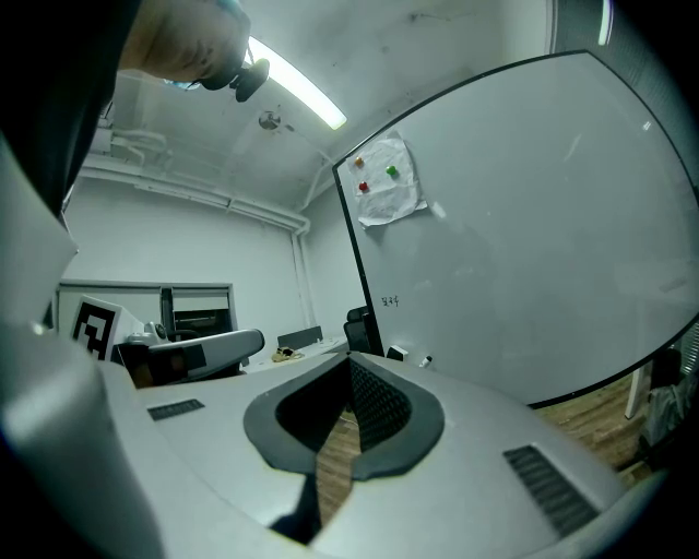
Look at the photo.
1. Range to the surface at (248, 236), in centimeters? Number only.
227.6
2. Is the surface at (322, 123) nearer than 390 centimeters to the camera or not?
Yes.
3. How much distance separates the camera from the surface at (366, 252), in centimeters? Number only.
49.1
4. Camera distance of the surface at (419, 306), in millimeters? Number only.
393
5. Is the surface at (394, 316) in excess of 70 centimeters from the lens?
No.
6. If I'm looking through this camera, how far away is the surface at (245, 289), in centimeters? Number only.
202.4
